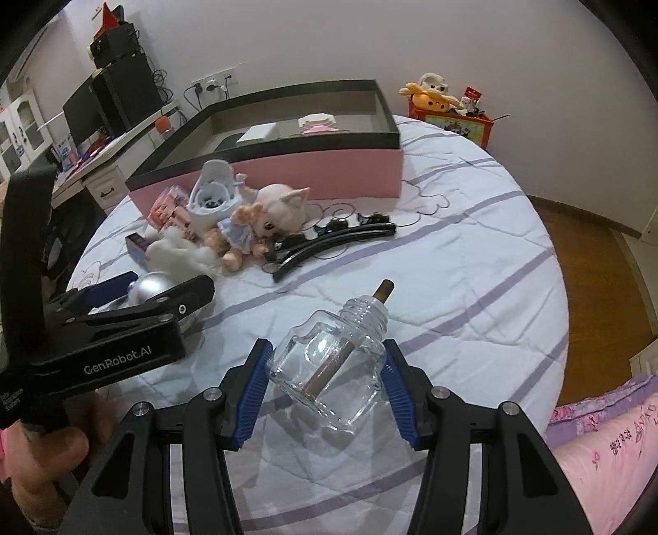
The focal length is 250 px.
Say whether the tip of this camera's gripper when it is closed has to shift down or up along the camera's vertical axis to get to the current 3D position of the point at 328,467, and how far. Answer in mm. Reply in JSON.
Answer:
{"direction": "down", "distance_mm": 51}

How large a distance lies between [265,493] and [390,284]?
12.9 centimetres

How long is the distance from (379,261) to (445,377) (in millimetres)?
84

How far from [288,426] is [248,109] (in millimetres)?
430

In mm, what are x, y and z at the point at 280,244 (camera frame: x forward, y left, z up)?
(173, 31, 26)

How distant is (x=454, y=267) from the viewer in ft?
0.500

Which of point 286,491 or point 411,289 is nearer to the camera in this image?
point 286,491

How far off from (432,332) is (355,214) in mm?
108

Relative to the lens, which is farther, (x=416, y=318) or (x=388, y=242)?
(x=388, y=242)

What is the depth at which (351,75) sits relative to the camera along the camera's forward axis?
82.0 centimetres

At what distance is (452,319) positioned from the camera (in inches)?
5.24

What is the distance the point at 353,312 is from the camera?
0.113 m

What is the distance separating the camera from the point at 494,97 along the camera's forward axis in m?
0.730

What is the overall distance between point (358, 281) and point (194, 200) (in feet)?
0.460

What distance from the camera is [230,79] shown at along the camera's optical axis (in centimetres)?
84.0

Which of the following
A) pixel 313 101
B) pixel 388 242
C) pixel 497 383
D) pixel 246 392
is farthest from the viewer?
pixel 313 101

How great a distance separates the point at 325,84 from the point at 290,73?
83.1 cm

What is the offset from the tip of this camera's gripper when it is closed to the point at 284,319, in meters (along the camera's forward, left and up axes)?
(0.019, 0.025, 0.015)

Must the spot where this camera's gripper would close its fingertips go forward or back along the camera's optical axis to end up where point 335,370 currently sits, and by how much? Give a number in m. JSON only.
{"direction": "back", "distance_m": 0.026}

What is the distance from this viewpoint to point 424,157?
9.17 inches

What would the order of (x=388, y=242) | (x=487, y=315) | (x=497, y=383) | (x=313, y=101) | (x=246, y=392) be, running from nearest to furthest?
(x=246, y=392) → (x=497, y=383) → (x=487, y=315) → (x=388, y=242) → (x=313, y=101)

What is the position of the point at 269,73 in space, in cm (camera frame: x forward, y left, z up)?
(82.6, 24.3, 93.2)

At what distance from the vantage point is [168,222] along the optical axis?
0.178 m

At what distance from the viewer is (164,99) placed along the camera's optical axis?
0.858 m

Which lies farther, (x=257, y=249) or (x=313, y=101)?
(x=313, y=101)

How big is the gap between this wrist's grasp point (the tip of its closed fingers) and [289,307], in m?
0.039

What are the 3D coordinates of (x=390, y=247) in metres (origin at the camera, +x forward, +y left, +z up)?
(0.169, -0.045, 0.024)
